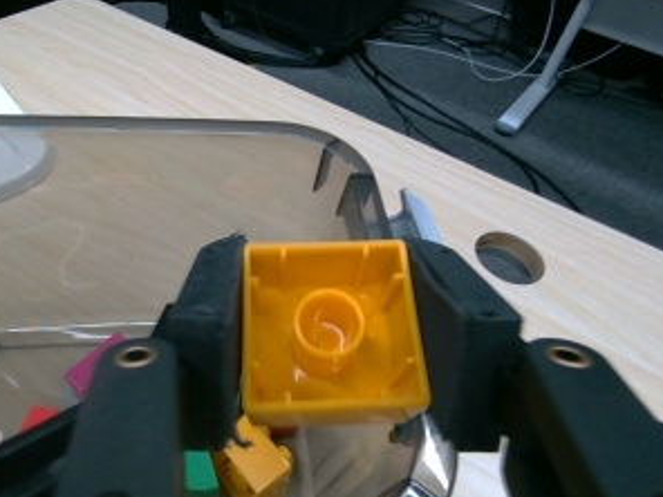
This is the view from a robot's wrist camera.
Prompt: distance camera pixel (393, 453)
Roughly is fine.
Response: ~14 cm

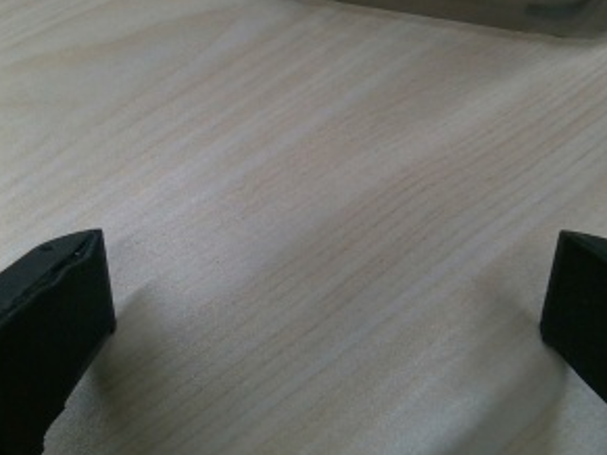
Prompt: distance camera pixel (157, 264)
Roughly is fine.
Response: ~10 cm

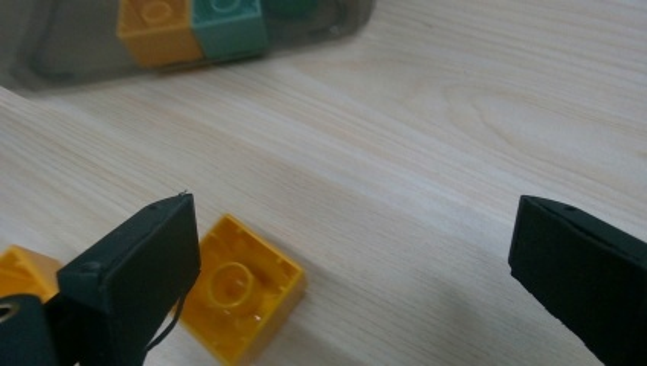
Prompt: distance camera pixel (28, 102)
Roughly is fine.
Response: ~16 cm

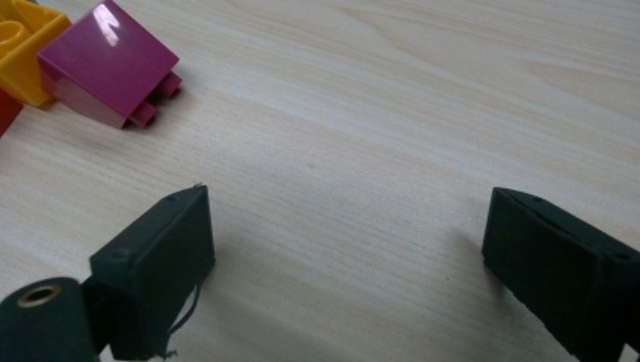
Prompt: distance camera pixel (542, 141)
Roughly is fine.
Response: ~12 cm

